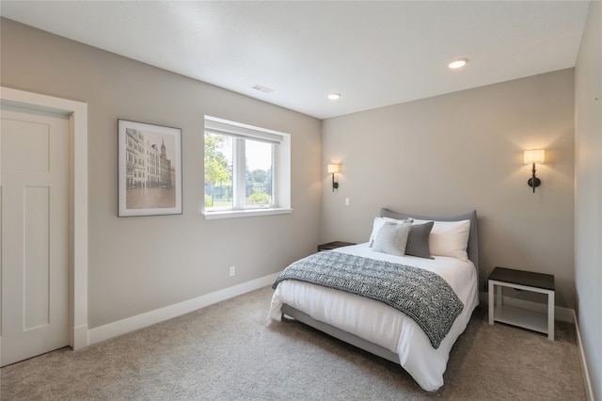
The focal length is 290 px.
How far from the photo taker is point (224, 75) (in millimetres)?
3025

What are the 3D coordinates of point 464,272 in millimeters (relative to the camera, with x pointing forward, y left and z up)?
(2768, -1567, -691)

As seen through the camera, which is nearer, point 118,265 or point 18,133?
point 18,133

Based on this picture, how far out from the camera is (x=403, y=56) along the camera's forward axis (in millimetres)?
2564

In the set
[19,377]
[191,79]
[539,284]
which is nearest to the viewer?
[19,377]

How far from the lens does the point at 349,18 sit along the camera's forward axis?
2.02 meters

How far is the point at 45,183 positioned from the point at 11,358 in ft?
4.37

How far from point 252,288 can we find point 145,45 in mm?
2884

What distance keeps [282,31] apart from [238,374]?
2547mm

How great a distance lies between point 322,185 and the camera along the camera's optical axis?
191 inches

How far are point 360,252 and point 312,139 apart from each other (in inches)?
85.8

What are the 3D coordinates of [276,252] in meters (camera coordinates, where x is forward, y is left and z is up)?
(4.10, 0.35, -0.74)

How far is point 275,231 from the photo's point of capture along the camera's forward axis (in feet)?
13.4

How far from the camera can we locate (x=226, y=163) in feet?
12.0

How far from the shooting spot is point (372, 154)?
4.24 meters

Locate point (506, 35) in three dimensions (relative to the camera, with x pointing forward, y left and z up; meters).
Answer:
(2.23, -1.59, 1.28)

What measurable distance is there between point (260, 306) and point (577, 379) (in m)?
2.70

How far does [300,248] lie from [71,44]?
346cm

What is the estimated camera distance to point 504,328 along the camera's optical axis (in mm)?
2779

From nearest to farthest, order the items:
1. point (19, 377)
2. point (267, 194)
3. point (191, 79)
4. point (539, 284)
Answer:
point (19, 377), point (539, 284), point (191, 79), point (267, 194)

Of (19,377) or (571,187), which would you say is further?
(571,187)

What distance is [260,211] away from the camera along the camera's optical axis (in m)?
3.86

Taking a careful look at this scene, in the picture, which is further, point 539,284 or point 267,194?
point 267,194
